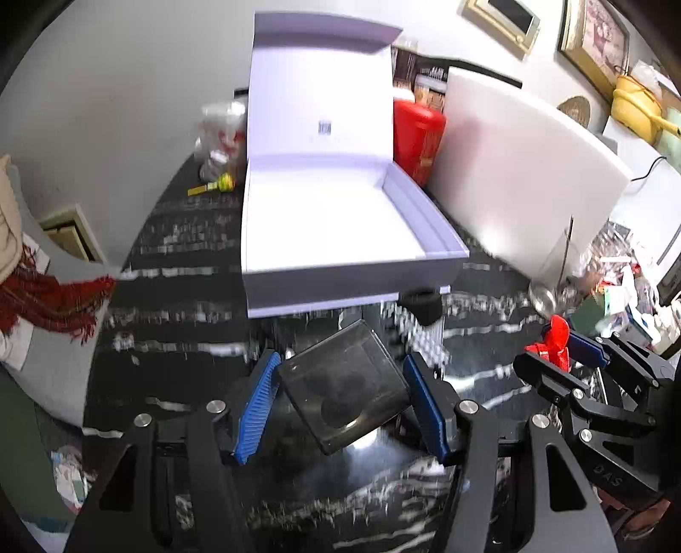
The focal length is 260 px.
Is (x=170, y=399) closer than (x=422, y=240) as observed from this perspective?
Yes

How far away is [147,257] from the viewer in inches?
10.27

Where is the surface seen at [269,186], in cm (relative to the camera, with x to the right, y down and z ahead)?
(-10.6, -15.2, 36.3)

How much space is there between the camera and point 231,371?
19.7cm

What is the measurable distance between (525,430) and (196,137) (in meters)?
0.676

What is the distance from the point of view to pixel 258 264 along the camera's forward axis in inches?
10.73

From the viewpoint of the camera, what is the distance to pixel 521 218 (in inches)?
11.69

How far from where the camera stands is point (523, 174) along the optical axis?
0.872 ft

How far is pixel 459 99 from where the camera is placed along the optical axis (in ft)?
0.990

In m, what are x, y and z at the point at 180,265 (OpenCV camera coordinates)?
(-0.183, -0.026, 0.261)

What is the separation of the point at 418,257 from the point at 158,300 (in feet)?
0.872

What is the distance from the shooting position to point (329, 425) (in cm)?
9.0

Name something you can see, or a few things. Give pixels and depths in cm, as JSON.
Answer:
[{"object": "lollipop", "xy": [217, 185], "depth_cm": 35.4}, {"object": "dark smoky plastic box", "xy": [345, 387], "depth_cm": 9.6}, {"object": "red canister", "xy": [417, 136], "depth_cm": 35.0}, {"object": "black marble table", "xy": [170, 306], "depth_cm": 22.5}, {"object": "open white gift box", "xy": [336, 221], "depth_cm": 33.9}, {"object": "white board", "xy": [524, 179], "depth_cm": 26.8}]

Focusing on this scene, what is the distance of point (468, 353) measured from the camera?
23.9 cm

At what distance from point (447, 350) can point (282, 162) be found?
324mm

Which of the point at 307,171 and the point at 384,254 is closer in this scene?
the point at 384,254

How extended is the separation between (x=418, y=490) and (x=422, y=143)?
446mm

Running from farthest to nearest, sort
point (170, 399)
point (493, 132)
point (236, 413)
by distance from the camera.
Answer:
point (493, 132), point (170, 399), point (236, 413)
